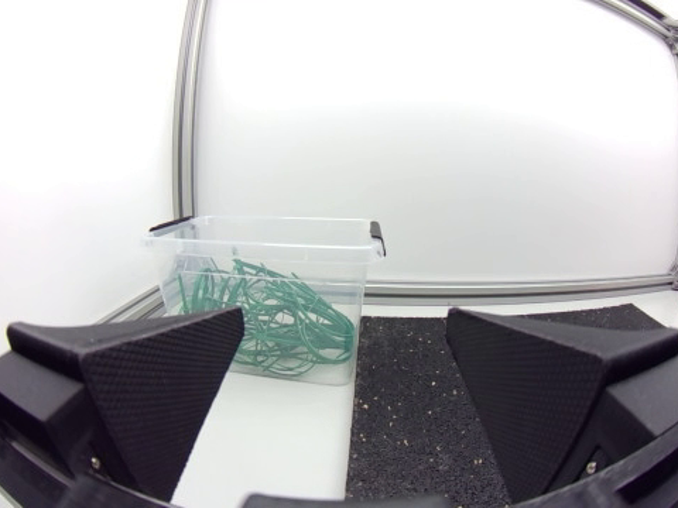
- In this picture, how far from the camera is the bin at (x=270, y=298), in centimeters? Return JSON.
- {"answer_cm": 32.9}
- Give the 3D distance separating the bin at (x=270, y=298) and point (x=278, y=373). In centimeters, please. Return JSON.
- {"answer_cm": 10.6}
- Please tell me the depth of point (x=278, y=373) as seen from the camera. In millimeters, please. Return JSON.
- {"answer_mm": 367}
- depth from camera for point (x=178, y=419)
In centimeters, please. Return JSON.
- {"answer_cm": 6.0}
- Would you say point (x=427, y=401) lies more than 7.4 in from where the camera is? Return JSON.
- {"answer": true}
